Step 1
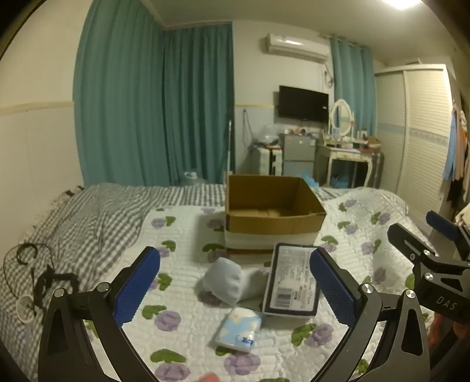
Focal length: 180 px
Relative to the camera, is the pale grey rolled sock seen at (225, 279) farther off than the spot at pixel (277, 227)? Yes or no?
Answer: no
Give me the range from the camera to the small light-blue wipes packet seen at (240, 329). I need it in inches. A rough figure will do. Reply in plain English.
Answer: Roughly 8 in.
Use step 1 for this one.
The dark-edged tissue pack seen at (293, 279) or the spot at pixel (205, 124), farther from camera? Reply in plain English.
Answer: The spot at pixel (205, 124), it's more distant.
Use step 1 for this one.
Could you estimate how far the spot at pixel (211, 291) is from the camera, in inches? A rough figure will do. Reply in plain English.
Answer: Its depth is about 11 in.
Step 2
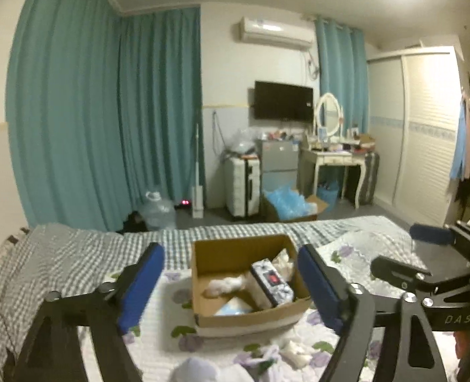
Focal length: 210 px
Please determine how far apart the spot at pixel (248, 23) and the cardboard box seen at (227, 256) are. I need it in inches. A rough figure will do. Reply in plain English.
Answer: About 86 in, straight-line.
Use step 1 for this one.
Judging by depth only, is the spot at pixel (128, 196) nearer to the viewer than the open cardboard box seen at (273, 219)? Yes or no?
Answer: no
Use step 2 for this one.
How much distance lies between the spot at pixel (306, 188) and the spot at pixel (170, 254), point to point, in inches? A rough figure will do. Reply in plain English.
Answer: The distance is about 72 in.
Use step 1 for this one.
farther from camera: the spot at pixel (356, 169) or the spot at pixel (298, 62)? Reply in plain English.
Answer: It would be the spot at pixel (356, 169).
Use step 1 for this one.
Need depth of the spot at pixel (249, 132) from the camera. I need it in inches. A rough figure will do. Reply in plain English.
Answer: About 82 in from the camera.
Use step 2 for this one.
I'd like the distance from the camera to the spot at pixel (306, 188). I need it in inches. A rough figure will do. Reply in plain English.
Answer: Around 82 in.
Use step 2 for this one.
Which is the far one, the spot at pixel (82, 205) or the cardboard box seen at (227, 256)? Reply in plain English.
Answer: The spot at pixel (82, 205) sits farther back.
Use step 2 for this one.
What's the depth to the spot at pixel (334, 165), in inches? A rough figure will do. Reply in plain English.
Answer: 86 in or so.
